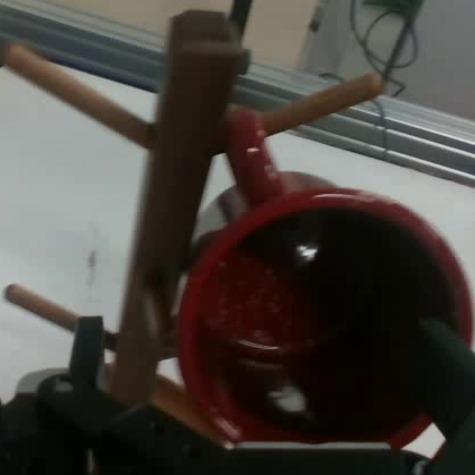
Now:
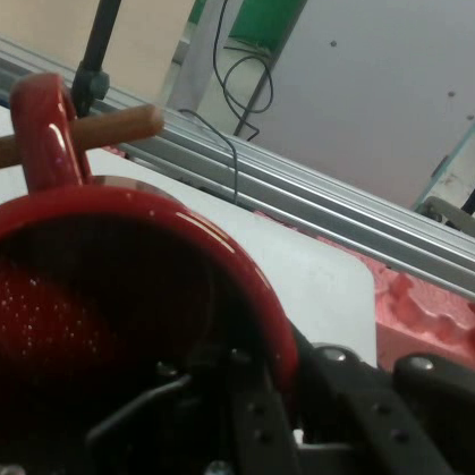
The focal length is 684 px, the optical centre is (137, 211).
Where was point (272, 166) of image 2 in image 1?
[426, 120]
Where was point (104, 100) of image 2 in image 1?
[247, 75]
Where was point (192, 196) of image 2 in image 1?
[343, 158]
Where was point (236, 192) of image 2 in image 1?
[386, 150]
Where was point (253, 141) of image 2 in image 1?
[400, 97]
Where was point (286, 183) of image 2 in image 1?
[442, 136]
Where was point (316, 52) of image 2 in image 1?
out of view
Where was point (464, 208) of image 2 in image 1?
out of view
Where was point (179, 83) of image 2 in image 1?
[316, 48]
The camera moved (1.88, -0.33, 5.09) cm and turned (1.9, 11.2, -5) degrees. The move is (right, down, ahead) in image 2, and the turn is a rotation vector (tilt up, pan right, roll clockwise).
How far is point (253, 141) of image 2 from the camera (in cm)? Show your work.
In image 1: (400, 97)
Lens distortion: small
Corrected for the turn = (400, 97) rotated by (-1.9, -11.2, 5) degrees = (262, 142)
Shift in x = 262 - 253 = 9 px, too small to triangulate
Depth by eye ≈ 109.9 cm
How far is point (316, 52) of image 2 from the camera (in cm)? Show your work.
In image 1: out of view, so can't triangulate
Depth by eye ≈ 100.6 cm
